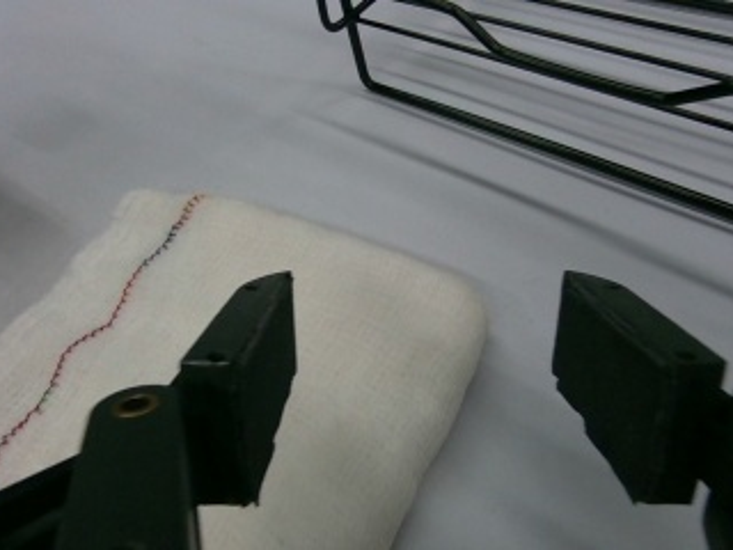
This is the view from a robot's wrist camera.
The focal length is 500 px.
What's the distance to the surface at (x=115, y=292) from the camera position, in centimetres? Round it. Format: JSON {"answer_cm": 18}
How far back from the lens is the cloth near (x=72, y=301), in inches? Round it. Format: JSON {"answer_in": 7}
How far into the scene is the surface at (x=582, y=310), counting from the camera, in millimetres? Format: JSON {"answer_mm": 85}
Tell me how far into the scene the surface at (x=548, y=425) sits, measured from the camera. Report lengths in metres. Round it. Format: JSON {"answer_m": 0.13}
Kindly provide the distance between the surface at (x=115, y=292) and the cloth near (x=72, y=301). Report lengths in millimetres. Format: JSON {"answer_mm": 17}
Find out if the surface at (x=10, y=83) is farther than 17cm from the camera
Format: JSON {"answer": true}
